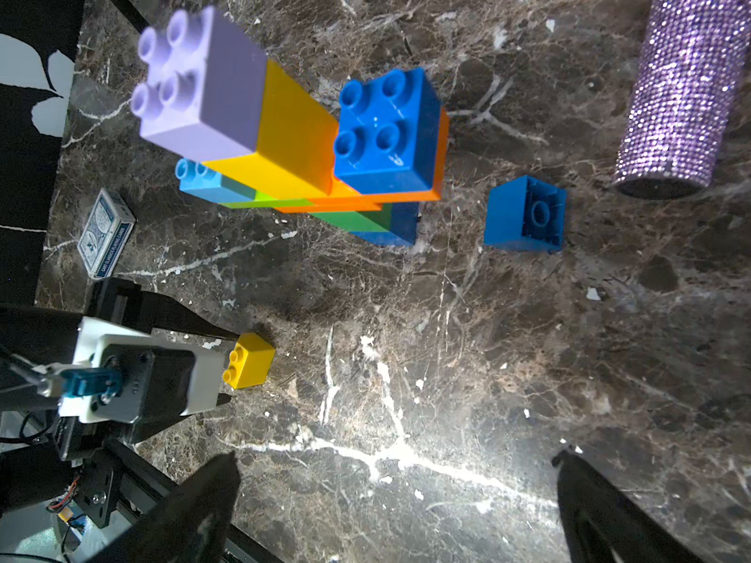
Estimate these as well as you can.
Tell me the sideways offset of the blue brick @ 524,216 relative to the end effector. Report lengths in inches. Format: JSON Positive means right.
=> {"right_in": 2.8}
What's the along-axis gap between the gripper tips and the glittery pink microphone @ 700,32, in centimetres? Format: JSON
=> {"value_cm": 10.2}
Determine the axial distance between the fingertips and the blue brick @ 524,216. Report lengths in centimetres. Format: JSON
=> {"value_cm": 11.1}
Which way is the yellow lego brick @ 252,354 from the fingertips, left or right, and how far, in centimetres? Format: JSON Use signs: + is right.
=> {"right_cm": -11.8}
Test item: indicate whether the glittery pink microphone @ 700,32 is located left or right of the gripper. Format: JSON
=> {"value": "right"}
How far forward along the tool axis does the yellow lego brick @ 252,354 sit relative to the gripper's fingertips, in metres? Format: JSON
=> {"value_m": 0.146}
